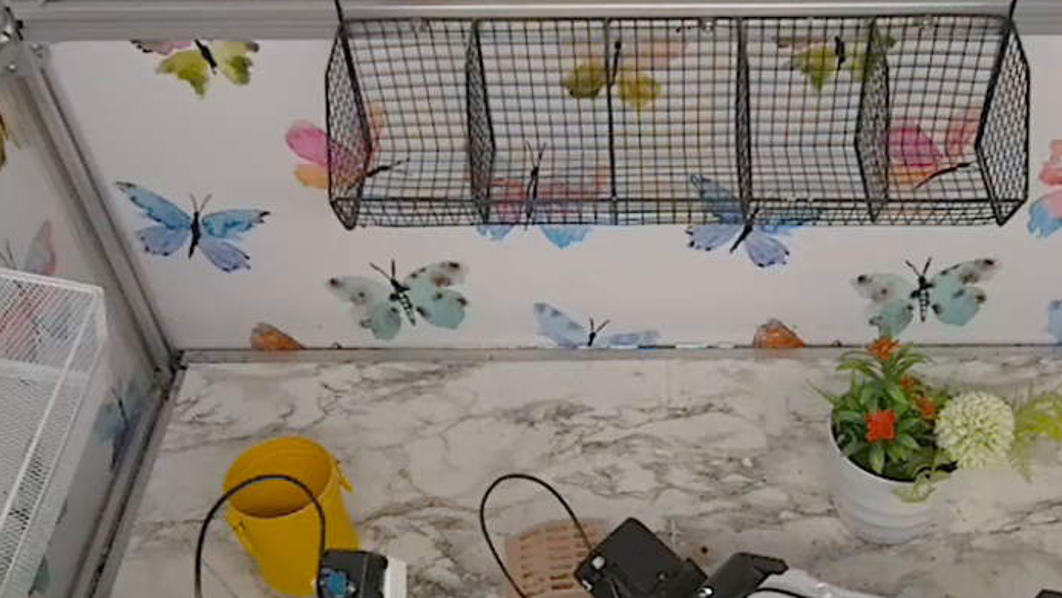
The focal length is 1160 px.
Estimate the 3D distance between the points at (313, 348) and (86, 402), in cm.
51.0
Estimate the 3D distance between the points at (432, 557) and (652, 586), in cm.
35.1
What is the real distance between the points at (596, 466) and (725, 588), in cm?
42.7
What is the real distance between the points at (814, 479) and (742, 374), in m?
0.156
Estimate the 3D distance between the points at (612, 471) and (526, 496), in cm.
8.8
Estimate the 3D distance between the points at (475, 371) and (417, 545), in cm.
23.1
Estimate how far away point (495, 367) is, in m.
1.246
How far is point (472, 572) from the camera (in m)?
1.060
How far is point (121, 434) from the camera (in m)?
1.223
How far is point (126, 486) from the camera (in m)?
1.186
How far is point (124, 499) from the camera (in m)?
1.180
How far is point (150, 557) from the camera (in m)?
1.078
